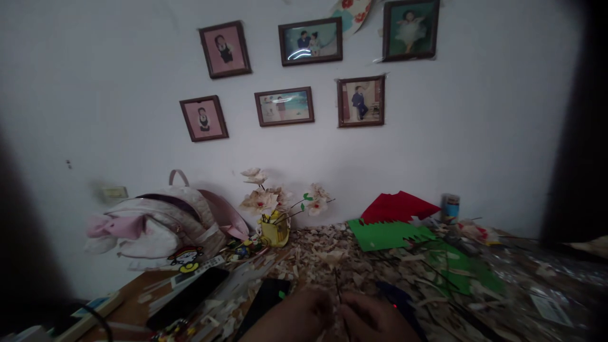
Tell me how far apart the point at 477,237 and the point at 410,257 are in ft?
0.60

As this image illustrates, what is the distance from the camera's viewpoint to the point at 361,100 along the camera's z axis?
19.70 inches

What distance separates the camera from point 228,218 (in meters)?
0.63

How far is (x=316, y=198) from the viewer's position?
394mm

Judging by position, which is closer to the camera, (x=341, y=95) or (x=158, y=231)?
(x=158, y=231)

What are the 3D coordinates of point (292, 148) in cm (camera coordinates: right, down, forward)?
(-4.2, -10.4, 56.2)

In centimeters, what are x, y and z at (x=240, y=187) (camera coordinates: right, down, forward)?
(-26.7, 10.4, 62.4)

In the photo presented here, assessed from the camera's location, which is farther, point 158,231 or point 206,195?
point 206,195

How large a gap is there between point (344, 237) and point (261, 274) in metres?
0.30

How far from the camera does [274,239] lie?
1.689ft

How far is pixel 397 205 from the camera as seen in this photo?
1.904 ft

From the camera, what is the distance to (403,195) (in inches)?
22.42

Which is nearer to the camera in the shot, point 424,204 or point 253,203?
point 253,203

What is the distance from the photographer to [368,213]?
58.8 centimetres

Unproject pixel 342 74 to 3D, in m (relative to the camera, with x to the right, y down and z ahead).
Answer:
(0.132, -0.427, 0.499)

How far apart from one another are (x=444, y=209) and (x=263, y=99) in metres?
0.85

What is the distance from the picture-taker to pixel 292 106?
52.5 cm

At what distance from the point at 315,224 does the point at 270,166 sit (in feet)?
1.24

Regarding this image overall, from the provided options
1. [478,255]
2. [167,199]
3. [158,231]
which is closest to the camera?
[158,231]

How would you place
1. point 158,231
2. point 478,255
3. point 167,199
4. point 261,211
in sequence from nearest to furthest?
point 261,211 < point 158,231 < point 478,255 < point 167,199

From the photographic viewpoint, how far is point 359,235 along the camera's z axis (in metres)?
0.50

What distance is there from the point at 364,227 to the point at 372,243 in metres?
0.08

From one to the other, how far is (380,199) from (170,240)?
0.67 meters
